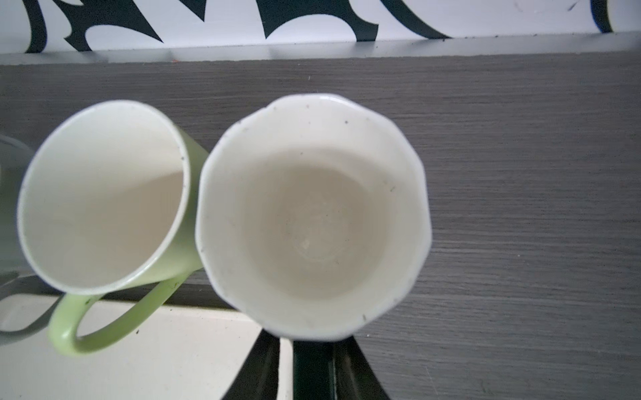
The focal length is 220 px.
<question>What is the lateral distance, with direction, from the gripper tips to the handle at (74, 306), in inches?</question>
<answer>Left 4.2 in</answer>
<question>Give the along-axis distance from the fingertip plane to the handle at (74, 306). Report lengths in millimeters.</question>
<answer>8 mm</answer>
